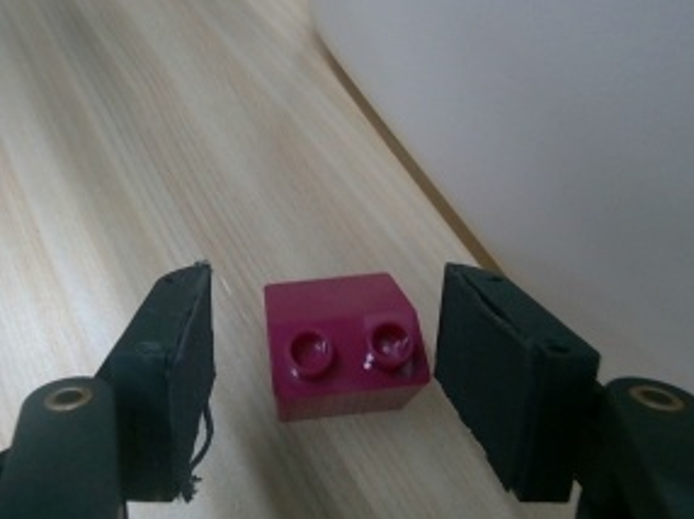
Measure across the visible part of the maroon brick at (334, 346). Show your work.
Physical size ≈ 2.7 cm
Endpoints: (269, 353), (423, 338)
Apparent size = √((423 - 269)² + (353 - 338)²) = 155 px
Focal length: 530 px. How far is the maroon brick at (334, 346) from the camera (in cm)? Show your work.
Depth = focal length · physical size / apparent size = 530 · 2.7 / 155 = 9.2 cm
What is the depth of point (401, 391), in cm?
9.1
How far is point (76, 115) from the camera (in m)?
0.172
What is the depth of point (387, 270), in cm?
14.7
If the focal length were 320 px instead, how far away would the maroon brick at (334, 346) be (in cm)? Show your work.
Depth = focal length · physical size / apparent size = 320 · 2.7 / 155 = 5.6 cm
